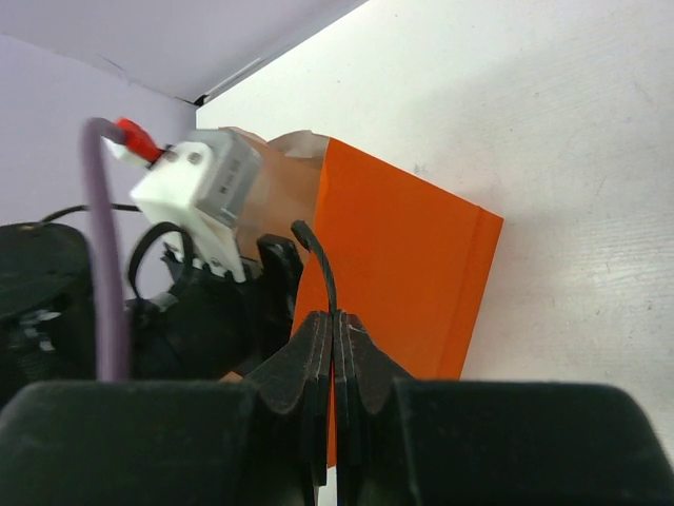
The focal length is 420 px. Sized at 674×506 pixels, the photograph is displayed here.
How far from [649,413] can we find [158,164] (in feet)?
1.29

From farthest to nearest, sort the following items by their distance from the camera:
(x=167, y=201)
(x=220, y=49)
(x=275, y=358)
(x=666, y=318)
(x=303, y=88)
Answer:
(x=220, y=49)
(x=303, y=88)
(x=666, y=318)
(x=167, y=201)
(x=275, y=358)

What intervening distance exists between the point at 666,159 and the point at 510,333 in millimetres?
194

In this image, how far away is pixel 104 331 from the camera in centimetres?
16.2

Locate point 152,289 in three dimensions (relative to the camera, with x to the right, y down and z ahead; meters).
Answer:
(-0.334, 0.069, 0.756)

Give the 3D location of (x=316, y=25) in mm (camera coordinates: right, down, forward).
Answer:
(-28, -346, 632)

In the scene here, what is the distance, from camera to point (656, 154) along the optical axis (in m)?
0.34

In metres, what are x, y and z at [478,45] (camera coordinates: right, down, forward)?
(0.157, -0.224, 0.449)

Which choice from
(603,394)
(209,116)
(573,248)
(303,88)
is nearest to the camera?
(603,394)

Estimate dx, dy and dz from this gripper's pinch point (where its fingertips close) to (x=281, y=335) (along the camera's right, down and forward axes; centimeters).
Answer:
(-2.7, 2.9, 8.8)

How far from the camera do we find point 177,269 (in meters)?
0.23

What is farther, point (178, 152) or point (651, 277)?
point (651, 277)

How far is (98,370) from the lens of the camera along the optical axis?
0.17 m

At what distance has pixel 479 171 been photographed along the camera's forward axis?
0.43 metres

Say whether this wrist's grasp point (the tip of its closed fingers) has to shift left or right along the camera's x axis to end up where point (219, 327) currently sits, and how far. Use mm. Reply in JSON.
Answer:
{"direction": "left", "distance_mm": 58}

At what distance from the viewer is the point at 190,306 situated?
21.5 centimetres

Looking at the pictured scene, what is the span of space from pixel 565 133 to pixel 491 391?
16.66 inches

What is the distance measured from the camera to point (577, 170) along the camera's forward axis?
1.223ft

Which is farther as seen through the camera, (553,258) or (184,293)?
(553,258)

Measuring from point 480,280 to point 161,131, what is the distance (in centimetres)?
68.4

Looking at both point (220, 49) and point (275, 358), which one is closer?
point (275, 358)

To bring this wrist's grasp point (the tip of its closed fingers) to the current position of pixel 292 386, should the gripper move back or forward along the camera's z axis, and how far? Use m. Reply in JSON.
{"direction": "back", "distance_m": 0.071}

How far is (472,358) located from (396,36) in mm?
401

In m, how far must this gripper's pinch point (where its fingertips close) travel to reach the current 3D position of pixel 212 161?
0.09

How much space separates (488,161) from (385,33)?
0.777ft

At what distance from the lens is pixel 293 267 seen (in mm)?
219

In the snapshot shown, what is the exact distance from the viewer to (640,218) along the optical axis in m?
0.34
